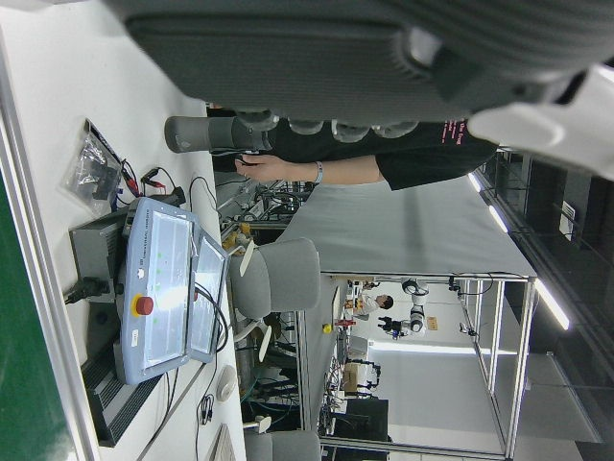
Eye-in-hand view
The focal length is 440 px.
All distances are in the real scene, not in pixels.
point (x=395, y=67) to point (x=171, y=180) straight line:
931 mm.
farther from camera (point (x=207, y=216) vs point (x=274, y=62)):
Point (x=207, y=216).
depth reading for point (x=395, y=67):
79 mm.
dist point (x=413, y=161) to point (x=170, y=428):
890 mm.
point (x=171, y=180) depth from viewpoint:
953 mm.
